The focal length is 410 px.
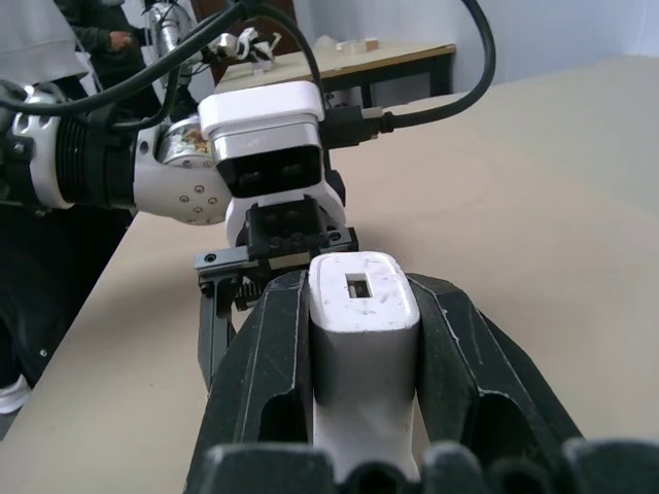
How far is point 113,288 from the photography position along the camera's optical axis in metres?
0.323

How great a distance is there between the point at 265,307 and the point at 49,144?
0.213m

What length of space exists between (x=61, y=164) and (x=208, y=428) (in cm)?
22.8

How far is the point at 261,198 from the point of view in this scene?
0.640 ft

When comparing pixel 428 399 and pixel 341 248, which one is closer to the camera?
pixel 428 399

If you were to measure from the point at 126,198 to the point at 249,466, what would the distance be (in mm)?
237

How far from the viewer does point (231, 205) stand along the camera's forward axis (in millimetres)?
206

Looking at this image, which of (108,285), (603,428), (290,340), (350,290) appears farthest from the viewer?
(108,285)

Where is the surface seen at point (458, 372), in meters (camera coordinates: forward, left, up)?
(0.063, -0.021, -0.020)

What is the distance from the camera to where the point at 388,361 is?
0.079 meters

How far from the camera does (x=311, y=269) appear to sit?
0.094m

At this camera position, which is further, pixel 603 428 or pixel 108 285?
pixel 108 285

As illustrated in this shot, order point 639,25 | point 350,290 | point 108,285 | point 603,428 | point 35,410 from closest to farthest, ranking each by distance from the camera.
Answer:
point 350,290, point 603,428, point 35,410, point 108,285, point 639,25

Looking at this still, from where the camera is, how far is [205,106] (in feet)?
0.528

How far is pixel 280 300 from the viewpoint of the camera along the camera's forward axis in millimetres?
78

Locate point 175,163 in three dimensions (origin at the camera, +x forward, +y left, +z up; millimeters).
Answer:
(243, 88, 50)

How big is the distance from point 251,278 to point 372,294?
0.116 meters

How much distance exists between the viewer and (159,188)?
24.6cm

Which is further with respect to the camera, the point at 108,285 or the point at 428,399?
the point at 108,285

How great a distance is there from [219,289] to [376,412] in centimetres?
11.7

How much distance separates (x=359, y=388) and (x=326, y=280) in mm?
24

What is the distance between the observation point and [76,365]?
0.243 metres

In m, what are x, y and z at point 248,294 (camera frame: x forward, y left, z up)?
(0.195, 0.036, -0.023)
